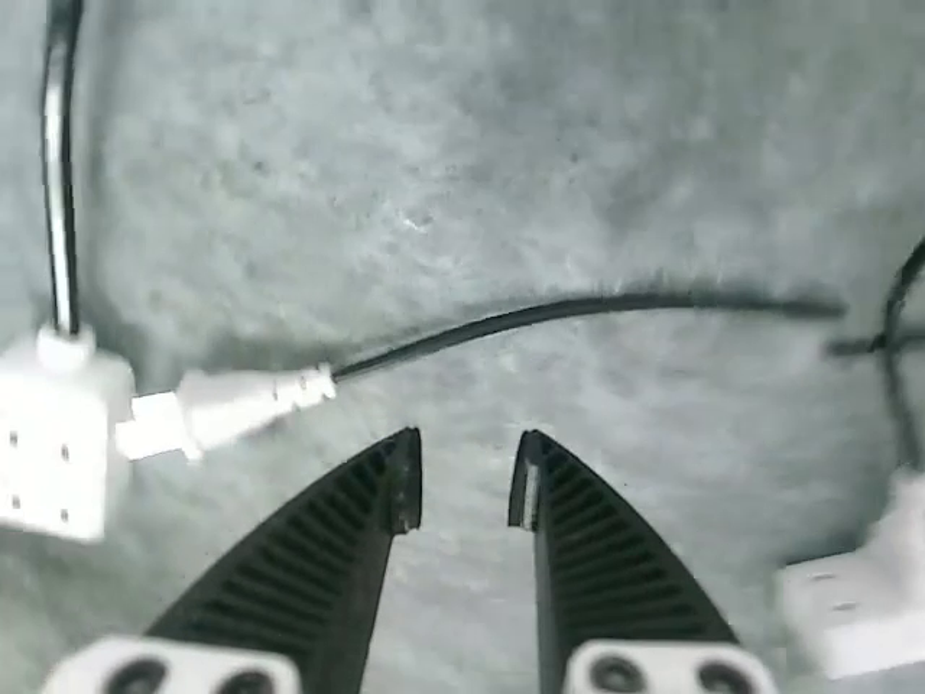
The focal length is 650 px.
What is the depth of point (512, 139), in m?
0.14
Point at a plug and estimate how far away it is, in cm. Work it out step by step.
Pixel: (239, 407)
Endpoints: (119, 450), (292, 370)
Apparent size = √((292 − 119)² + (450 − 370)²) = 191 px
Physical size ≈ 5.0 cm
Distance = focal length × physical size / apparent size = 650 × 5.0 / 191 = 17.0 cm
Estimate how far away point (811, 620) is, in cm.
19.3
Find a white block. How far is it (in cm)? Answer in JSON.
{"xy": [854, 615], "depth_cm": 18.7}
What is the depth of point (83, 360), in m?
0.16
